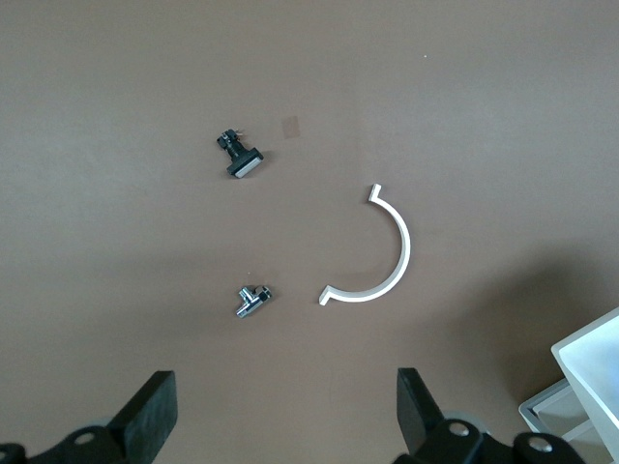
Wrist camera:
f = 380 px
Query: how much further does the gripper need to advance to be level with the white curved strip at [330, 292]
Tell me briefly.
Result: Approx. 38.8 centimeters.
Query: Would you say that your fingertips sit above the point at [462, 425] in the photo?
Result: Yes.
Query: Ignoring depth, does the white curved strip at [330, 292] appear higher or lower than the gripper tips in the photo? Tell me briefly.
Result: The white curved strip at [330, 292] is higher in the photo.
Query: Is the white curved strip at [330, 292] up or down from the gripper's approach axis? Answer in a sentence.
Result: You'd move down.
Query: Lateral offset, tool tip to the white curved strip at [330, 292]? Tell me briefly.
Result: Looks like 3.6 centimeters right.
